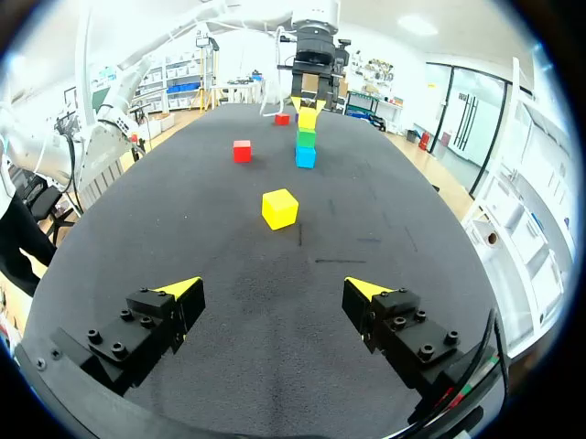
Find the distance between the surface at [427, 116] and the camera.
=> From the viewpoint of this photo, the surface at [427, 116] is 322.8cm away.
Find the distance between the surface at [193, 242] and the camera.
=> From the viewpoint of this photo, the surface at [193, 242] is 19.1cm away.
Find the distance between the surface at [176, 300] and the camera.
=> From the viewpoint of this photo, the surface at [176, 300] is 6.7cm away.
Find the distance between the loose yellow cube at [279, 208] and the camera.
=> From the viewpoint of this photo, the loose yellow cube at [279, 208] is 20.1cm away.
Find the distance between the surface at [147, 253] and the camera.
=> From the viewpoint of this photo, the surface at [147, 253] is 17.1cm away.
Find the distance between the surface at [409, 99] and the camera.
=> From the viewpoint of this photo, the surface at [409, 99] is 318.7cm away.
How distant is the loose yellow cube at [279, 208] from the surface at [193, 242]?
=> Measured in 3D, the distance from the surface at [193, 242] to the loose yellow cube at [279, 208] is 9.9cm.
From the camera's point of view, which is nearer: the surface at [123, 251] or the surface at [159, 85]?
=> Between the surface at [123, 251] and the surface at [159, 85], the one that comes first in depth is the surface at [123, 251].
